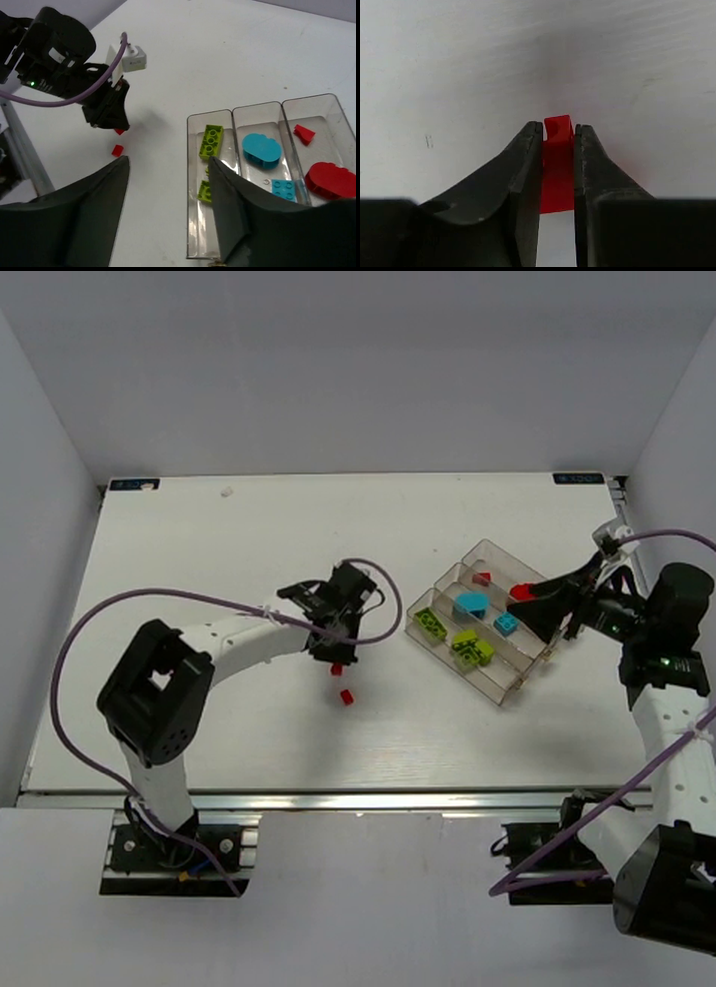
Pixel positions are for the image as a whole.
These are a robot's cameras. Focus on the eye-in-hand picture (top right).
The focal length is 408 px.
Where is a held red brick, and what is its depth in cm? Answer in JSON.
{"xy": [555, 177], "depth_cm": 14.7}
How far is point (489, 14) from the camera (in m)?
0.161
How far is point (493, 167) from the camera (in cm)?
10.0
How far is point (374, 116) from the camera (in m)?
0.179
